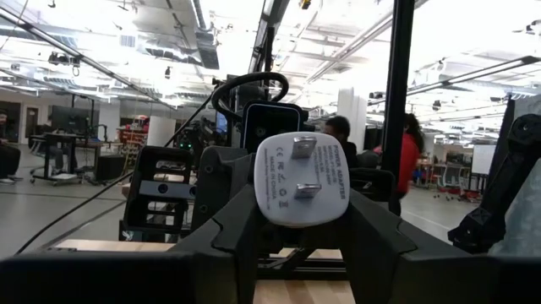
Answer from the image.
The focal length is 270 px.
Estimate the camera's range to pixel x=195, y=70.
A. 5.40 m B. 19.66 m C. 10.30 m
Answer: A. 5.40 m
From the camera's viewpoint, is pixel x=248, y=223 closer in than pixel x=456, y=19?
A. Yes B. No
Answer: A. Yes
Could you estimate how far pixel x=40, y=104 is from the camera?
A. 2.72 m B. 10.60 m C. 5.37 m
Answer: C. 5.37 m
In terms of distance to the camera, which is greater: pixel x=325, y=187 or pixel x=120, y=141?
A. pixel x=325, y=187 B. pixel x=120, y=141
Answer: B. pixel x=120, y=141
distance from pixel x=120, y=141 to pixel x=244, y=285?
A. 1.64 m B. 3.13 m C. 0.86 m D. 5.97 m
Answer: D. 5.97 m
Does pixel x=244, y=285 sit beyond the 0.1 m mark from the camera?
A. Yes B. No
Answer: B. No
